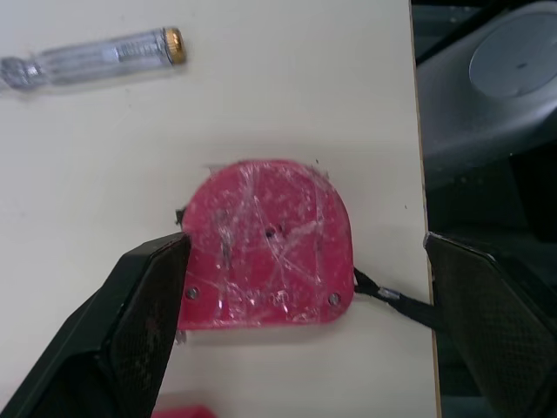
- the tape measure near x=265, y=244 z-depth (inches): 4.0
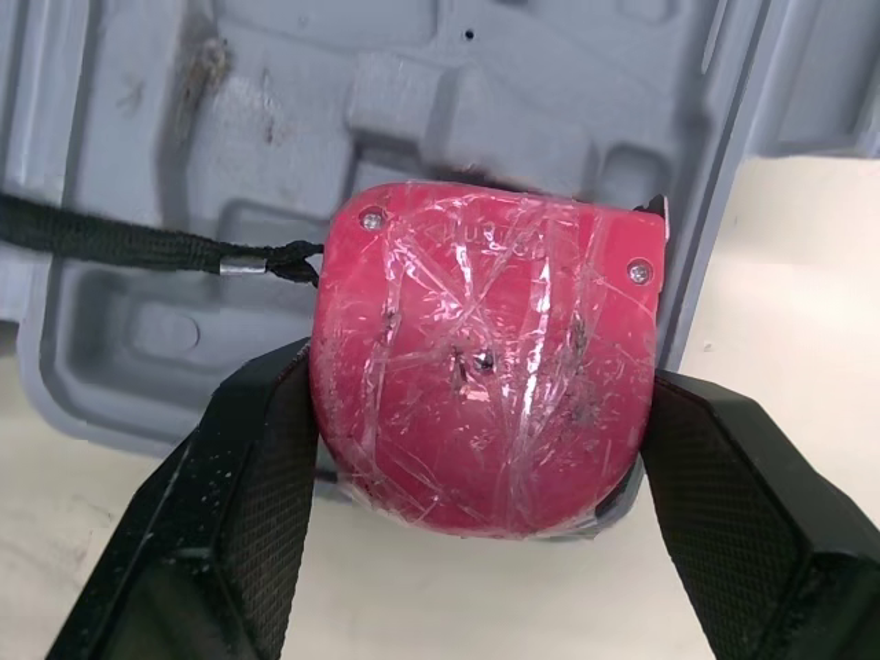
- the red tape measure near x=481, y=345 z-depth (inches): 3.3
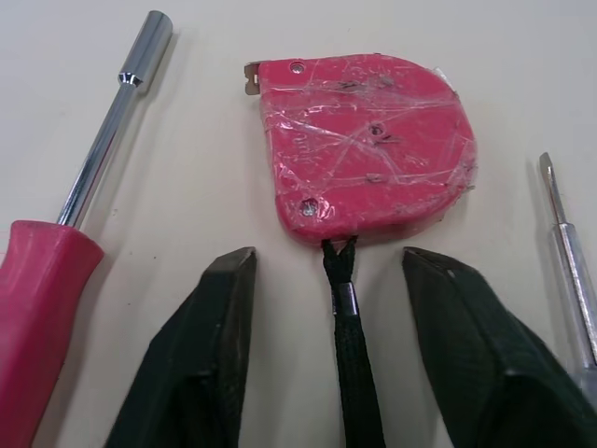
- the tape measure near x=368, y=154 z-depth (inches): 3.9
